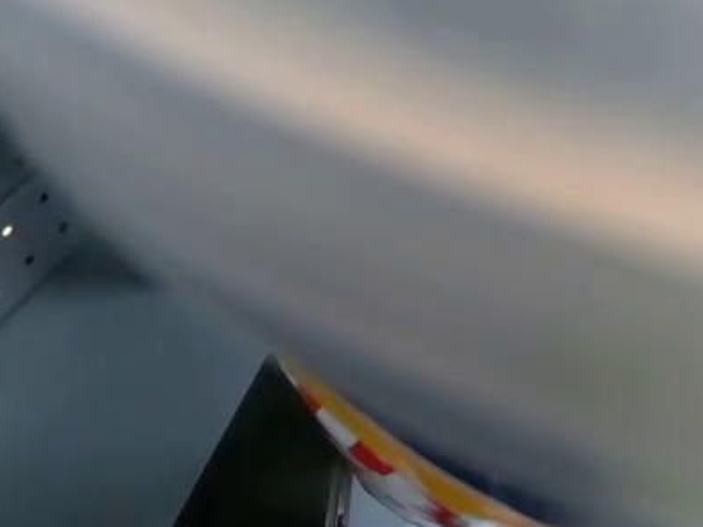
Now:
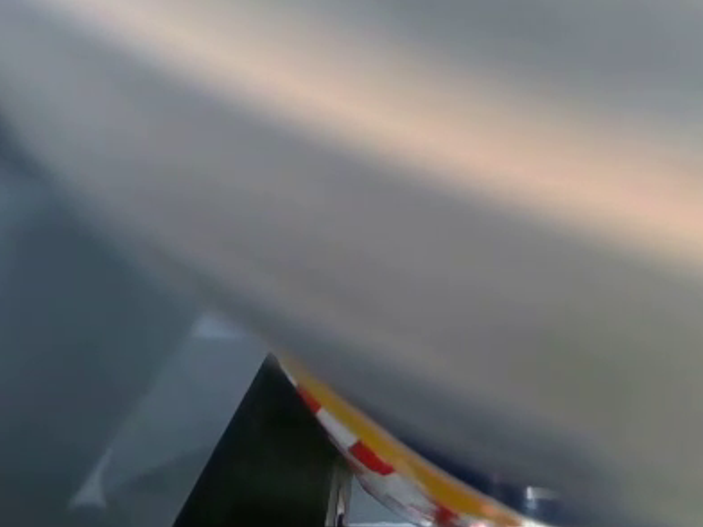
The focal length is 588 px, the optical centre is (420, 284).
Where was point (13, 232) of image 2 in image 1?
[108, 347]
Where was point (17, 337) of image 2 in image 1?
[116, 453]
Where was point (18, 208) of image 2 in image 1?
[112, 324]
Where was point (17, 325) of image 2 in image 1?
[115, 440]
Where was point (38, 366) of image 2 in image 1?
[136, 481]
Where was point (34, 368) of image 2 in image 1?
[133, 483]
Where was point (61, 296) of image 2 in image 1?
[154, 410]
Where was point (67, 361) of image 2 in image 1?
[162, 475]
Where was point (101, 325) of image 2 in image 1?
[191, 438]
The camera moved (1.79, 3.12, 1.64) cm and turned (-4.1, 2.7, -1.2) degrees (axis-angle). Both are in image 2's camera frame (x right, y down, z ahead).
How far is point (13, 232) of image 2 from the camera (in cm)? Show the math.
In image 1: (108, 347)
Lens distortion: small
Without the rotation = (108, 347) rotated by (4.1, -2.7, 1.2) degrees = (72, 299)
Shift in y = 299 - 232 = 67 px
Pixels from centre = 299 - 284 = 15 px
Depth = (focal length * move down - pixels from centre * move ahead) / shift = (588 * 3.12 - 15 * 1.64) / 67 = (1834.56 - 24.6) / 67 = 1809.96 / 67 = 27.0 cm
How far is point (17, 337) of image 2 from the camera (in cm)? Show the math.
In image 1: (116, 453)
Lens distortion: small
Without the rotation = (116, 453) rotated by (4.1, -2.7, 1.2) degrees = (83, 405)
Shift in y = 405 - 337 = 68 px
Pixels from centre = 405 - 284 = 121 px
Depth = (focal length * move down - pixels from centre * move ahead) / shift = (588 * 3.12 - 121 * 1.64) / 68 = (1834.56 - 198.44) / 68 = 1636.12 / 68 = 24.1 cm
